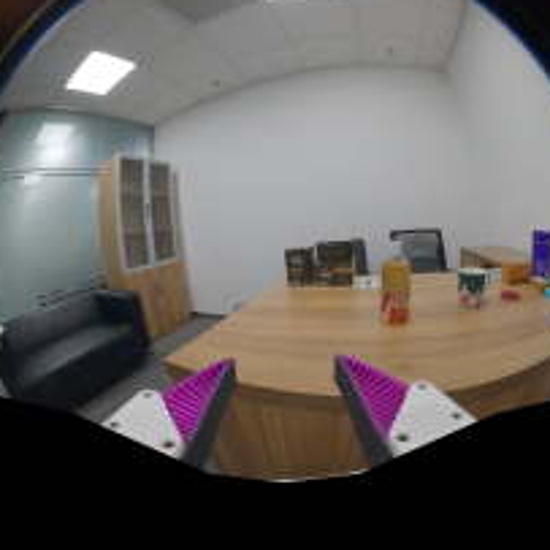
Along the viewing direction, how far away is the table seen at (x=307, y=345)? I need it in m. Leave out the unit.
0.46
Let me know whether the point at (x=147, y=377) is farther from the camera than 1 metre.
Yes
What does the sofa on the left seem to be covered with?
It seems to be covered in black leather or a leather-like material.
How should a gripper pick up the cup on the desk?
Gently by its sides, keeping it upright.
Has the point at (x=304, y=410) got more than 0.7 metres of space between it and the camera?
No
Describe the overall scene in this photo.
This is an office with plain pale walls, a tiled ceiling and a frosted glass partition. A large desk holds a bottle, a cup and several boxes, with an office chair behind it. A dark sofa and a tall cabinet with glazed doors stand on the left.
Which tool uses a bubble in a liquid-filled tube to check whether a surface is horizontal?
A spirit level
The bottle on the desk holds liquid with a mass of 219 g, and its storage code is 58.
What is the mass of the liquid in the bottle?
219 g
